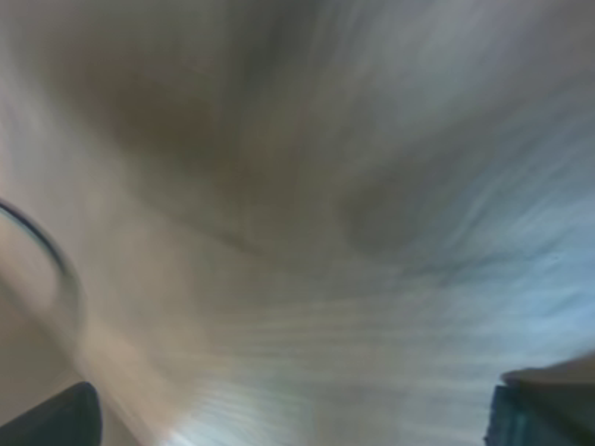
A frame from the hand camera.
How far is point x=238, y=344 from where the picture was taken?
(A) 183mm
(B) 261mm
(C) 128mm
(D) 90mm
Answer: (A)
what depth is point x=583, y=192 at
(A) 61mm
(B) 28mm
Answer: (A)
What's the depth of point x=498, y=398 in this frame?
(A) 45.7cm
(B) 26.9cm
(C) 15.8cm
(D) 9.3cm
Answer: (D)
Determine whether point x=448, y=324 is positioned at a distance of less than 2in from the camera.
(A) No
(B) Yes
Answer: (A)
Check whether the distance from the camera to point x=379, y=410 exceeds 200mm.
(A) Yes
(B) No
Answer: (B)
